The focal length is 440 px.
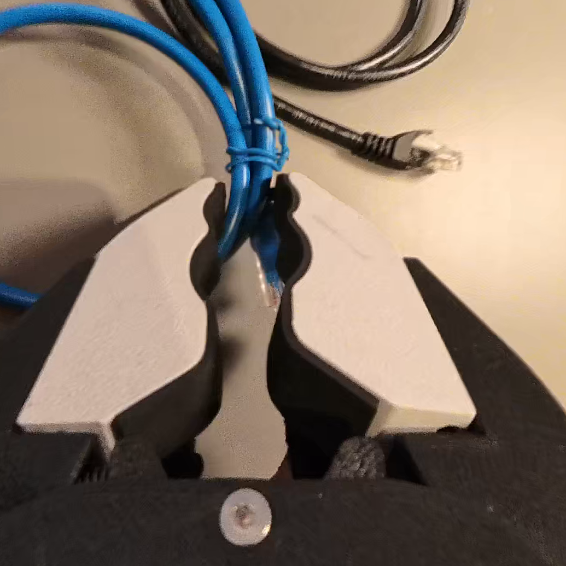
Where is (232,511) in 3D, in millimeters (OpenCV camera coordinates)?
(-6, 26, 56)

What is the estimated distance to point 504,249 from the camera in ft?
0.638

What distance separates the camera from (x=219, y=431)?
0.532 feet

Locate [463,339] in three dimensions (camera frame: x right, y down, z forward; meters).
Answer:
(0.031, 0.008, 0.081)

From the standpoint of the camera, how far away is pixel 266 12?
16.0 cm

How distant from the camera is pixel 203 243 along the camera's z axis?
0.322 ft

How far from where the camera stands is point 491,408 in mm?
72

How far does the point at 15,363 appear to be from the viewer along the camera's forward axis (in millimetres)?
72

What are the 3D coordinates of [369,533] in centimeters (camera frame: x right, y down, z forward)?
(0.9, 2.6, 5.4)

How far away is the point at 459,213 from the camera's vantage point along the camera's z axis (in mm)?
188

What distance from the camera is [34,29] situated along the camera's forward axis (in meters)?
0.137

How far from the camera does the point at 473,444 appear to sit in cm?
6.7
